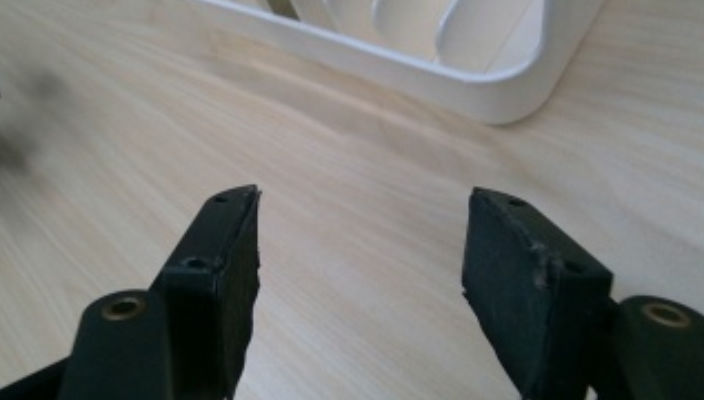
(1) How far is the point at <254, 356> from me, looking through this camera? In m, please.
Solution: 0.222 metres.
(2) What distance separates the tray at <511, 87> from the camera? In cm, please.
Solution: 17.5 centimetres.
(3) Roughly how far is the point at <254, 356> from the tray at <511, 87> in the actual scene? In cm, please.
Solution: 15.8 centimetres.
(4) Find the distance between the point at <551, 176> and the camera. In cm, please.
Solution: 20.3 centimetres.
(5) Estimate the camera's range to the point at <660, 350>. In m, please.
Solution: 0.063 metres.
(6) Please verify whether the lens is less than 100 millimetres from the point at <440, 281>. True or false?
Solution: False.
